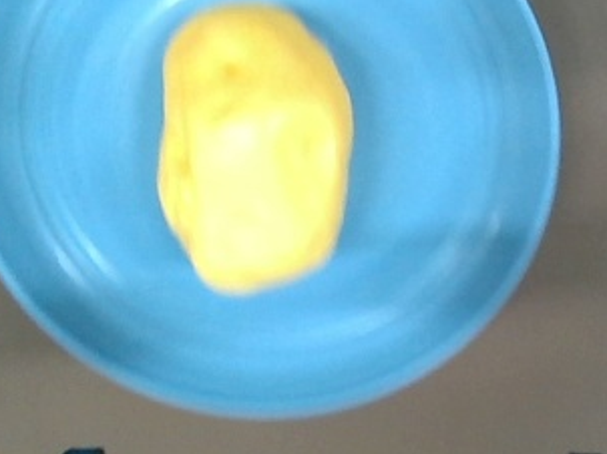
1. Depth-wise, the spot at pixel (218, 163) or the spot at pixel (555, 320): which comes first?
The spot at pixel (218, 163)
